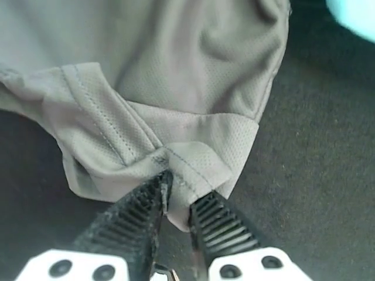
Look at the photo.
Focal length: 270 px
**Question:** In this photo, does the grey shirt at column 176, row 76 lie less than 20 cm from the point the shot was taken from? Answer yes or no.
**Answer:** yes

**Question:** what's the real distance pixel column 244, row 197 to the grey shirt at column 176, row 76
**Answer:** 10.5 cm

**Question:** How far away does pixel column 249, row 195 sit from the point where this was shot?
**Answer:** Estimated at 20.4 cm.

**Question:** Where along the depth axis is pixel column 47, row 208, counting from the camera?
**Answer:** Around 20.3 cm.

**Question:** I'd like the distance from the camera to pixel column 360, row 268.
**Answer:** 22.3 cm, roughly.

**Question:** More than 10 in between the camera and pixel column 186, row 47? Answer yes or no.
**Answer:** no

